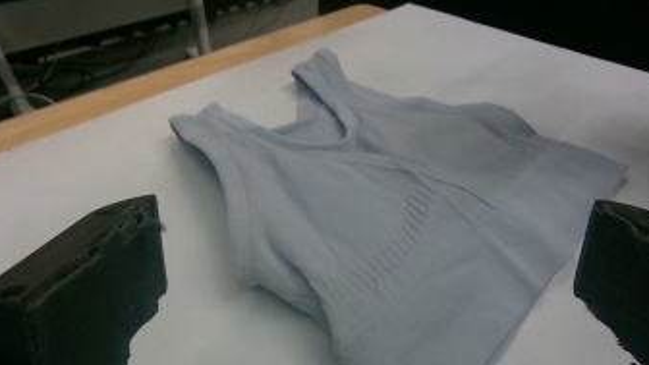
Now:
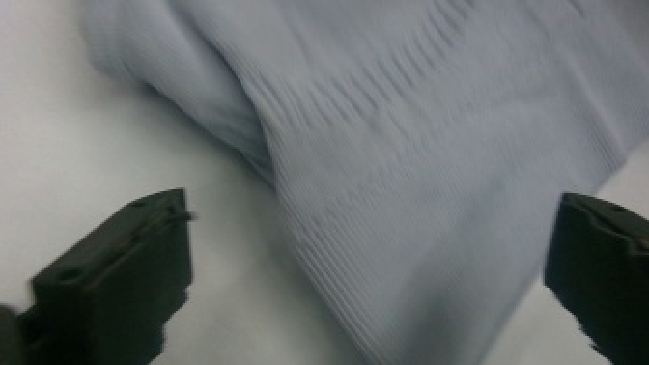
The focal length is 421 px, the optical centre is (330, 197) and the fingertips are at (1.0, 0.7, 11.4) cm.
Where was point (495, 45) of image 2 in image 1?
[441, 236]
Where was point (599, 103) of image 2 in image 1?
[516, 257]
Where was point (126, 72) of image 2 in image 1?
[252, 282]
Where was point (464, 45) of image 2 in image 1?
[423, 239]
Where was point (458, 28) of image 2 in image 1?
[419, 230]
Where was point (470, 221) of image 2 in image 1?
[438, 336]
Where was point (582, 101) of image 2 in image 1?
[503, 258]
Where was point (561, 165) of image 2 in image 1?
[497, 298]
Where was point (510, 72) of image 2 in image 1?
[453, 249]
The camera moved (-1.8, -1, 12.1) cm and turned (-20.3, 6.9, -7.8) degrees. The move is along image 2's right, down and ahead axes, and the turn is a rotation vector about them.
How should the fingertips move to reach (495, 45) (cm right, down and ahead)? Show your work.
Match in image 1: (441, 236)
Lens distortion: small
Corrected for the turn = (441, 236) rotated by (20.3, -6.9, 7.8) degrees = (394, 97)
Parallax in x = 394 - 495 = -101 px
Pixels from centre = 394 - 330 = 64 px
Depth = (focal length * move right - pixels from centre * move ahead) / parallax = (421 * (-1.8) - 64 * 12.1) / (-101) = (-757.8 - 774.4) / (-101) = -1532.2 / (-101) = 15.2 cm
Right of the camera = (x - centre x) * depth / focal length = (495 - 330) * 15.2 / 421 = 6.0 cm
Down from the camera = (y - centre y) * depth / focal length = (45 - 197) * 15.2 / 421 = -5.5 cm
Offset = (right, down, depth) - fingertips = (6.0, -5.5, 15.2) - (1.0, 0.7, 11.4) = (5.0, -6.2, 3.8) cm
Is that point where the fingertips would close? no
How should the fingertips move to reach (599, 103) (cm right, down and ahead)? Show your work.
Match in image 1: (516, 257)
Lens distortion: small
Corrected for the turn = (516, 257) rotated by (20.3, -6.9, 7.8) degrees = (459, 128)
Parallax in x = 459 - 599 = -140 px
Pixels from centre = 459 - 330 = 129 px
Depth = (focal length * move right - pixels from centre * move ahead) / parallax = (421 * (-1.8) - 129 * 12.1) / (-140) = (-757.8 - 1560.9) / (-140) = -2318.7 / (-140) = 16.6 cm
Right of the camera = (x - centre x) * depth / focal length = (599 - 330) * 16.6 / 421 = 10.6 cm
Down from the camera = (y - centre y) * depth / focal length = (103 - 197) * 16.6 / 421 = -3.7 cm
Offset = (right, down, depth) - fingertips = (10.6, -3.7, 16.6) - (1.0, 0.7, 11.4) = (9.6, -4.4, 5.2) cm
Is that point where the fingertips would close? no
